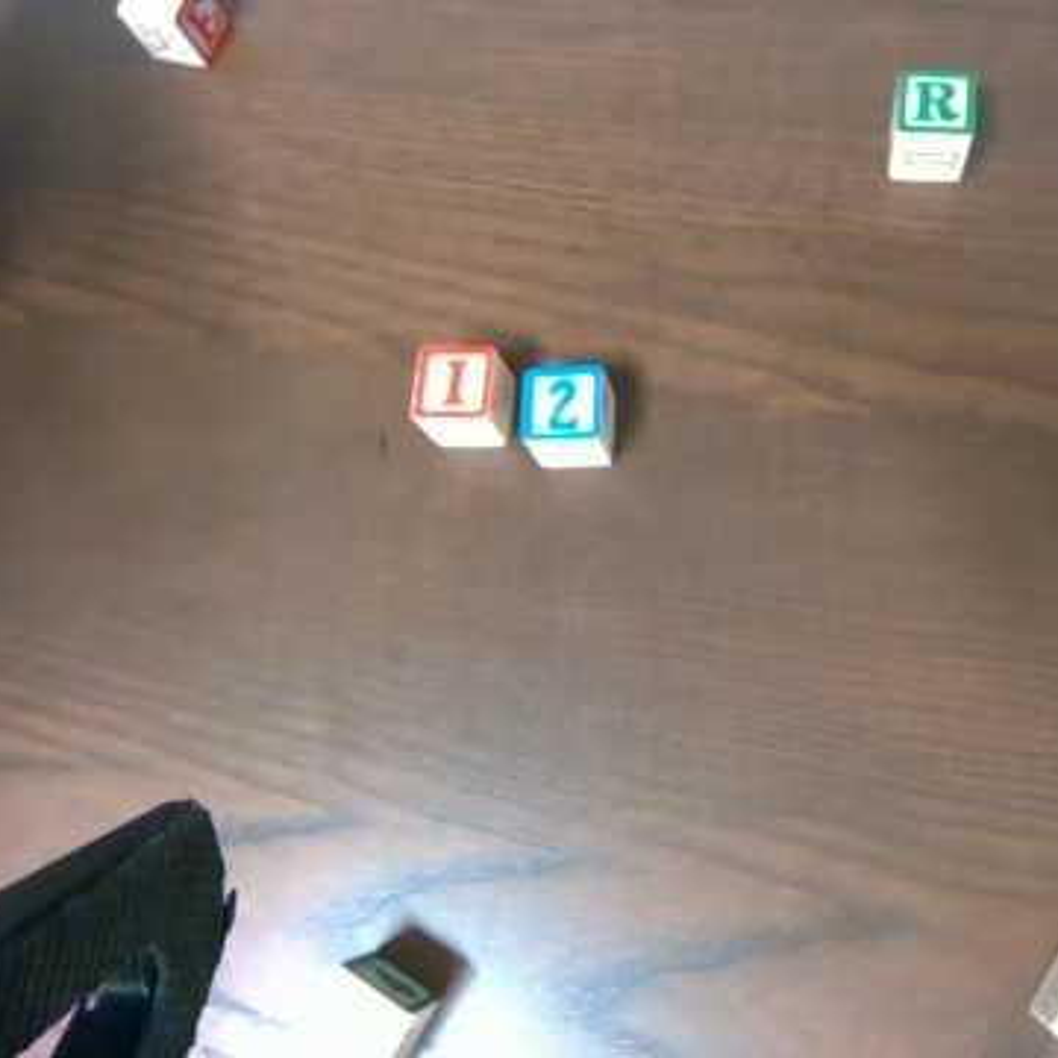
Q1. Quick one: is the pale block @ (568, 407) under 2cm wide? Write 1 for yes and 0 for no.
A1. 0

